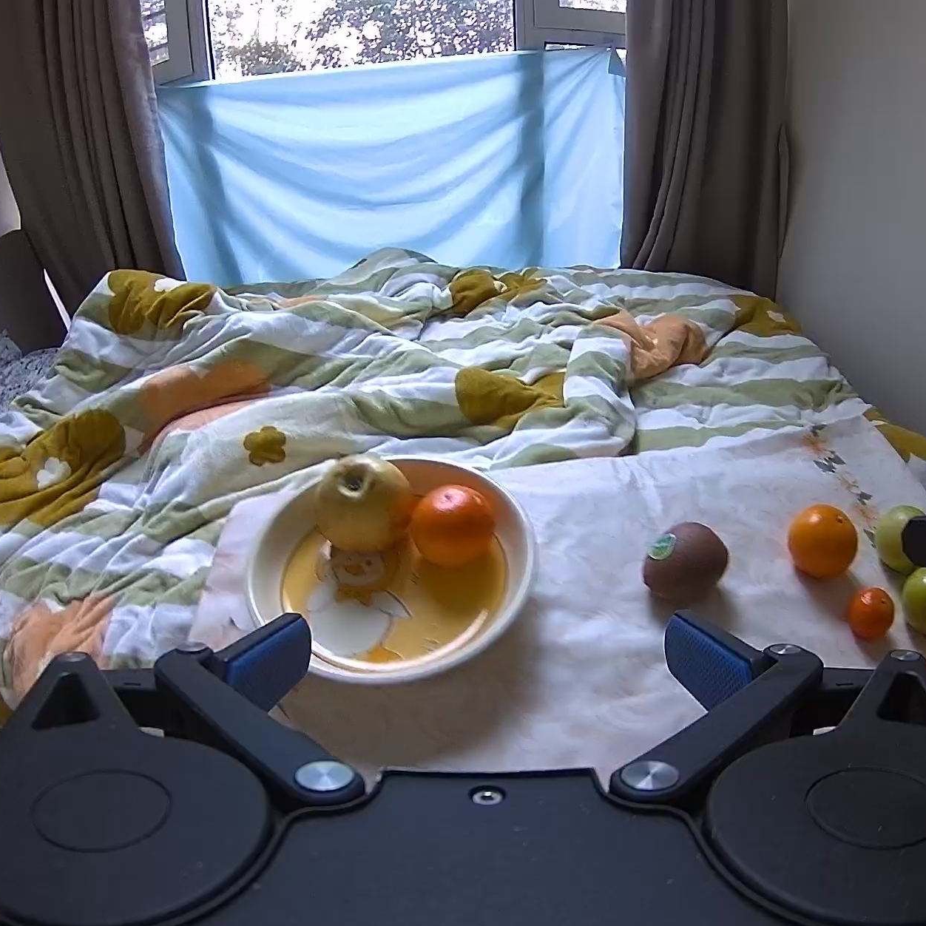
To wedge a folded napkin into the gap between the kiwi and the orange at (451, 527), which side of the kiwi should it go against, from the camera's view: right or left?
Left.
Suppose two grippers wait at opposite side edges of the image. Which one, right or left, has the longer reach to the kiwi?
Left.
